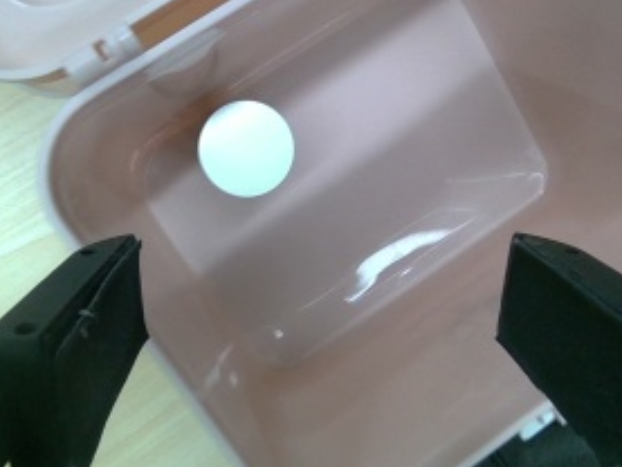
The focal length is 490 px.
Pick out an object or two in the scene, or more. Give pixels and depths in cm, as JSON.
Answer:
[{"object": "cap", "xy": [245, 149], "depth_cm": 20.1}]

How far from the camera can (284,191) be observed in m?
0.262

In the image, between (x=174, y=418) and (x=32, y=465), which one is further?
(x=174, y=418)

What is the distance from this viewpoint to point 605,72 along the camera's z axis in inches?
9.02

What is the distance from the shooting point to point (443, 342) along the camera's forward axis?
22.6cm

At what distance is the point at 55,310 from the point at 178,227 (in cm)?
18.8

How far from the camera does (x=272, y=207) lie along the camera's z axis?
26.2cm

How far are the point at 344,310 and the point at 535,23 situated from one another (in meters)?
0.176

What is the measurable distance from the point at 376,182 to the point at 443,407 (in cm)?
12.8

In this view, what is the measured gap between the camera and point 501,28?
0.865 feet

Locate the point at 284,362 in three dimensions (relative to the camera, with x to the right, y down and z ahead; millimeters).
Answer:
(-16, 73, 275)

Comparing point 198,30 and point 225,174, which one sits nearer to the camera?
point 198,30

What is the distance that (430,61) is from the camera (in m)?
0.272

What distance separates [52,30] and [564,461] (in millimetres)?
451

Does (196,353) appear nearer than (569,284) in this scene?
No

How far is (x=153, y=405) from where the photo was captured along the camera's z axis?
262 millimetres

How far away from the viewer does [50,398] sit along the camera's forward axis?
0.207ft

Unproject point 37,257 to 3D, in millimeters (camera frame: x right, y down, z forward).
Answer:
(-141, 12, 239)
